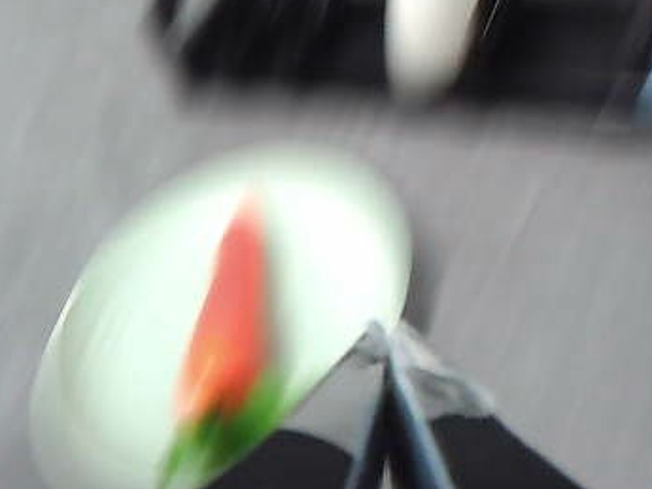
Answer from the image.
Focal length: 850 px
Out of the spot at x=615, y=471 and the spot at x=420, y=321, which is closer in? Answer: The spot at x=615, y=471.
how far between the spot at x=290, y=155 and the spot at x=420, y=321
Use cm. Answer: About 16.5 centimetres.
For the spot at x=382, y=467 and the spot at x=290, y=155, whose distance to the camera is larger? Answer: The spot at x=290, y=155.
Depth of the spot at x=301, y=57 from the viewer? Use cm. Answer: About 58.6 centimetres.
